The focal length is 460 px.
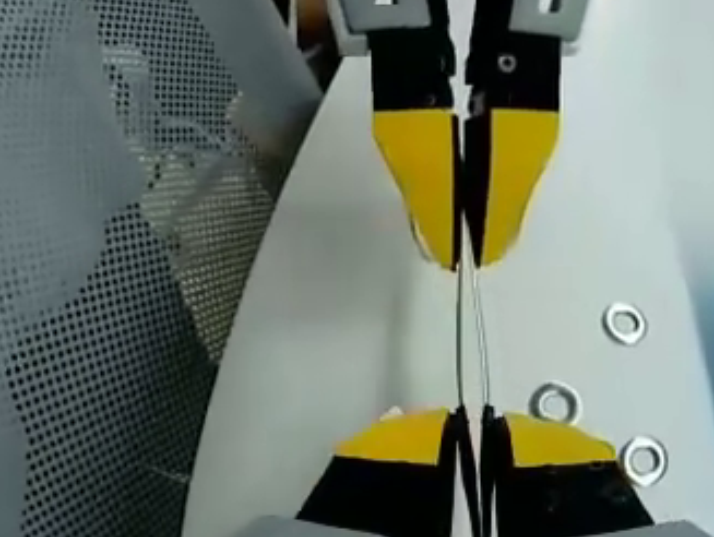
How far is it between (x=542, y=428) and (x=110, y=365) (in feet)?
0.553

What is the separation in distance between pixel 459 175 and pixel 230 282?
0.496 feet

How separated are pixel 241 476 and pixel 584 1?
18.9 cm

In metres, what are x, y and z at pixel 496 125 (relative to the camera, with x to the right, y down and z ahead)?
(0.036, -0.038, 0.114)

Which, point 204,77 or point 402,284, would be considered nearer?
point 402,284

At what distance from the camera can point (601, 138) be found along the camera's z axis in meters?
0.234

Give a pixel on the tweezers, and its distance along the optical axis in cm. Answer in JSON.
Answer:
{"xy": [466, 328], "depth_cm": 17.6}

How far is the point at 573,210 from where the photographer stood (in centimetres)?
20.4

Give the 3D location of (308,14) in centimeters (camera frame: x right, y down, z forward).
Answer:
(-11.3, -46.3, 76.8)

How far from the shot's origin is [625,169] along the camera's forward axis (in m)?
0.218

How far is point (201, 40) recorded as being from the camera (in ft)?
0.712

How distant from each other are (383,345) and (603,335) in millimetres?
89

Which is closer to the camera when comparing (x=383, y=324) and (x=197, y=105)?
(x=383, y=324)

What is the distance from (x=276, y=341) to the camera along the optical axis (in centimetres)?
18.0

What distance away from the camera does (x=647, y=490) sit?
128 mm

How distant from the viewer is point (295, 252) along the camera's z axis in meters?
0.204

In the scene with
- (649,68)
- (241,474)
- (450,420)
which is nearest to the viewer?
(450,420)

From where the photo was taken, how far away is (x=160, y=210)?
8.19 inches
